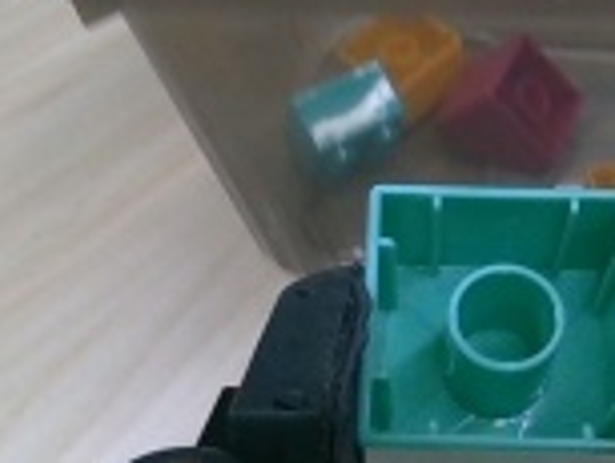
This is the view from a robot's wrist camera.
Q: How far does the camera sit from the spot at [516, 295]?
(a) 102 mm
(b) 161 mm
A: a
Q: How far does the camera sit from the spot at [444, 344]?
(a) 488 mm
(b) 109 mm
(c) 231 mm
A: b
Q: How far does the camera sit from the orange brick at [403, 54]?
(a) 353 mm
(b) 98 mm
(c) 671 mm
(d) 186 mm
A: d
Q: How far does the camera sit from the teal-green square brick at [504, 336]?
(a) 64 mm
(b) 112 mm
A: b
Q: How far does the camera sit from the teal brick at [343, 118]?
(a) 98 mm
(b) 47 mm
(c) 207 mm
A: c
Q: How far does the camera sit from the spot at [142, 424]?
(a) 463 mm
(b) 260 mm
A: b
